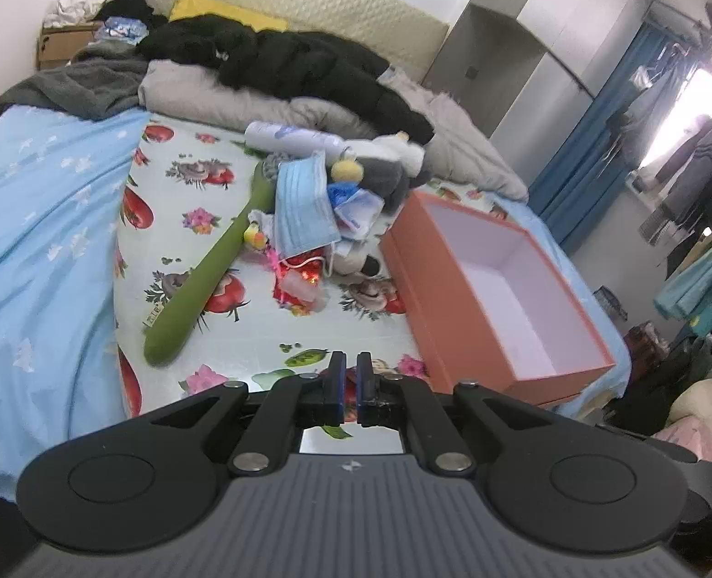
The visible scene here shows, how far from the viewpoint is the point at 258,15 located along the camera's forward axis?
1328 millimetres

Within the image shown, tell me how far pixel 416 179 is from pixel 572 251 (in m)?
2.309

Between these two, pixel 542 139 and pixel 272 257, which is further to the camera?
pixel 542 139

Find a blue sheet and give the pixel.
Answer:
(48, 230)

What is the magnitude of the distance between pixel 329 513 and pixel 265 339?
1.127 feet

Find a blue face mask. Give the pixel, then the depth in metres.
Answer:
[304, 209], 0.455 metres

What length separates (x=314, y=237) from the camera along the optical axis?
1.481 ft

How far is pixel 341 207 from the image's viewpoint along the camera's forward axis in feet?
1.480

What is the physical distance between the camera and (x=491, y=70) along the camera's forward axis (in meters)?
1.932

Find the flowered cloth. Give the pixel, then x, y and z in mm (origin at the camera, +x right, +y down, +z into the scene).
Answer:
[244, 332], at (-125, 49, 370)

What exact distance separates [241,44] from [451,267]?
681 mm

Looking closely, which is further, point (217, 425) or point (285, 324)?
point (285, 324)

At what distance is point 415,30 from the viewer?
167.4 cm

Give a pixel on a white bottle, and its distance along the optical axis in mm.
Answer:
(289, 135), 575 mm

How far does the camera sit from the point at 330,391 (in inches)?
3.98

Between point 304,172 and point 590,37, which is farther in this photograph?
point 590,37

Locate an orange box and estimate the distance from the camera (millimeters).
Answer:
(438,320), 437 millimeters

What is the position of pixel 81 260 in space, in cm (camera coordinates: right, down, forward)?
(-32.9, -3.2, 31.3)

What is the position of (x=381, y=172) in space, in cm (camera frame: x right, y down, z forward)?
(4.5, -20.6, 58.4)

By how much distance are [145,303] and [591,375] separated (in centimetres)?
60.5

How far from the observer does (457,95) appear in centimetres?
215.2

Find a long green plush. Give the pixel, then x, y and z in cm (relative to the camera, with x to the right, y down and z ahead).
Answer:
[208,273], at (-17.1, -1.8, 37.3)

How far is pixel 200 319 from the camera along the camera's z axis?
354 millimetres
